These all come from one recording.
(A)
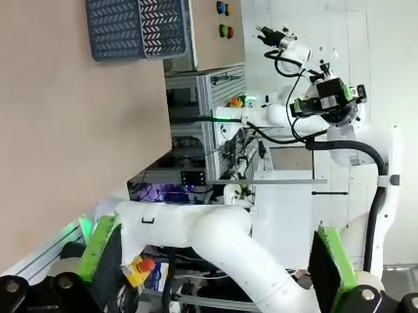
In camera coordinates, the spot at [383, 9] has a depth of 2.72 m.
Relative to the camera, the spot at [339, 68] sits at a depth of 2.99 m.
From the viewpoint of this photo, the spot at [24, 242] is 0.51 m away.
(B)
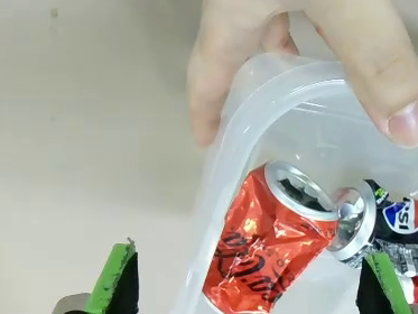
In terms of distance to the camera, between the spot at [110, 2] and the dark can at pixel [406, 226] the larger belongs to the spot at [110, 2].
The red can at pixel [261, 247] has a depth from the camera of 0.24 m.
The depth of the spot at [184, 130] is 0.36 m.
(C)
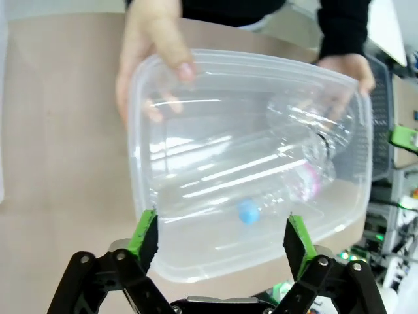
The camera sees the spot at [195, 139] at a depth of 0.38 m.
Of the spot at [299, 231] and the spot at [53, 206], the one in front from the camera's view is the spot at [299, 231].
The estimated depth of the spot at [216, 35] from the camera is 0.41 m.
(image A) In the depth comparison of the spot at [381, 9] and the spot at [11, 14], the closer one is the spot at [11, 14].
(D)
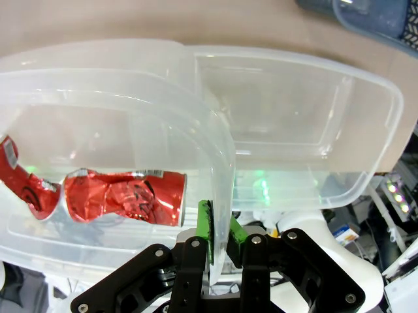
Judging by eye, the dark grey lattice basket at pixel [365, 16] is 0.14 m from the camera.
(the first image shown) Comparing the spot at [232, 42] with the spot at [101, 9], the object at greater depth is the spot at [232, 42].
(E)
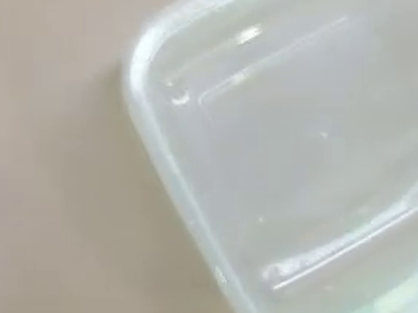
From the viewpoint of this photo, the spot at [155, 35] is 0.35 m away.
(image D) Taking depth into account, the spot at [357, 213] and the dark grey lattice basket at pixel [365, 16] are 2.26 m apart.
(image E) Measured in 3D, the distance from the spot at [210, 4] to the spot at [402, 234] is 0.20 m.
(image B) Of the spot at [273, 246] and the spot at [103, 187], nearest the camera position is the spot at [273, 246].
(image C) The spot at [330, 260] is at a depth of 0.09 m.
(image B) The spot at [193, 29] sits 0.32 m from the camera.
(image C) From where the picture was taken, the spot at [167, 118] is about 0.37 m away.
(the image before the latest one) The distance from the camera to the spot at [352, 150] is 0.38 m.
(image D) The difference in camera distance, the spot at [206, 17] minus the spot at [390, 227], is -0.94 m.
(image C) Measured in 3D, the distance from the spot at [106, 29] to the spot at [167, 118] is 0.19 m.
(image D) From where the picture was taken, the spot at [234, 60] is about 0.29 m away.
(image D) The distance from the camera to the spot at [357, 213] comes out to 1.90 m.
